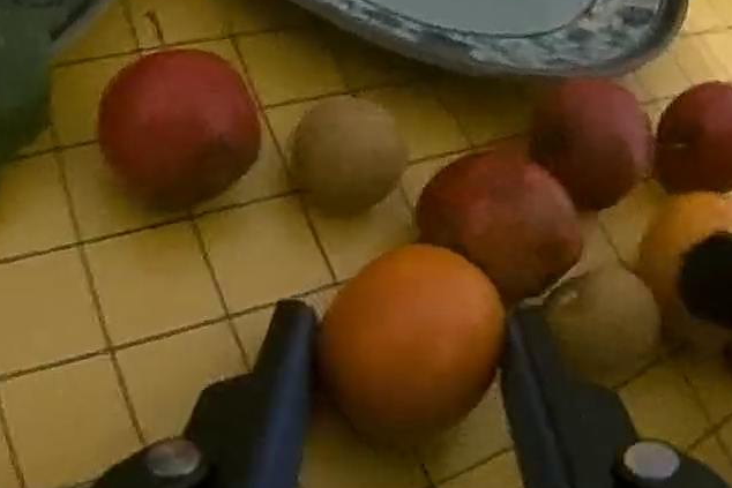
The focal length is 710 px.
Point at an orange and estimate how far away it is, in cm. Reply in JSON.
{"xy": [409, 343], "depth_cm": 10.7}
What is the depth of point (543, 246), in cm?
13.4
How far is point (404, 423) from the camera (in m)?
0.108
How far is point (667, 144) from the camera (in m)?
0.179
